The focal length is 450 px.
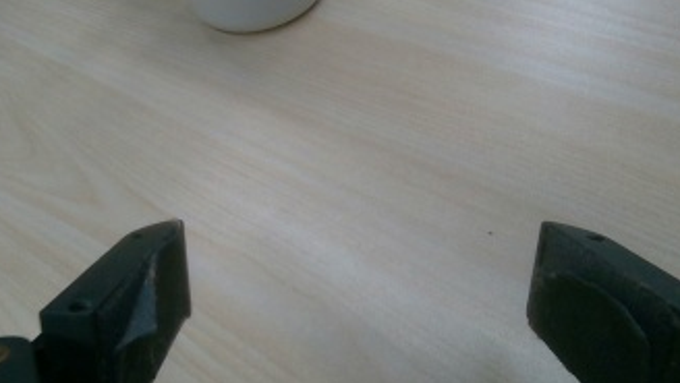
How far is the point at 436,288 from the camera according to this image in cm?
13.5

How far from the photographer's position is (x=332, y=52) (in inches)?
7.91

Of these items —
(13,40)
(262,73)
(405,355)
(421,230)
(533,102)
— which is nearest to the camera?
(405,355)

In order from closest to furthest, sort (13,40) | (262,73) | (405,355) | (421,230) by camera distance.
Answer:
(405,355)
(421,230)
(262,73)
(13,40)

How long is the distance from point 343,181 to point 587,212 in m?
0.079

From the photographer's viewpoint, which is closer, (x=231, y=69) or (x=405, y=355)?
(x=405, y=355)

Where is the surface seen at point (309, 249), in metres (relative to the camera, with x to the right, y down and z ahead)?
(-0.010, 0.019, 0.147)

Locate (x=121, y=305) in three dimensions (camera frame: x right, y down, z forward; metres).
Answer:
(-0.033, 0.017, 0.066)

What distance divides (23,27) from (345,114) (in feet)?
0.652

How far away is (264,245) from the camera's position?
0.490 ft

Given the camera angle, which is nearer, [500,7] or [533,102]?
[533,102]

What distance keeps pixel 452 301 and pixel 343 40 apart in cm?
12.7

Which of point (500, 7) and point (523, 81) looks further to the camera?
point (500, 7)

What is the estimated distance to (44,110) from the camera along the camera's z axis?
0.202 meters

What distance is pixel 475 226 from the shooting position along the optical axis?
0.478 ft

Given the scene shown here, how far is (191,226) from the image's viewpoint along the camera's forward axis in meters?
0.157

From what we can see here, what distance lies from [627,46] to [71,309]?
0.207 meters

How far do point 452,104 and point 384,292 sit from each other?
0.081 m

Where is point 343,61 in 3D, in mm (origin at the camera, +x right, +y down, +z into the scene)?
(1, -56, 197)

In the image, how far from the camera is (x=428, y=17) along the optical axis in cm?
20.7

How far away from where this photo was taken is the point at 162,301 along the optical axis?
0.081 m

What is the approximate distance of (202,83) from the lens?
0.654 feet

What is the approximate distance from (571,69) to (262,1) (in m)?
0.129
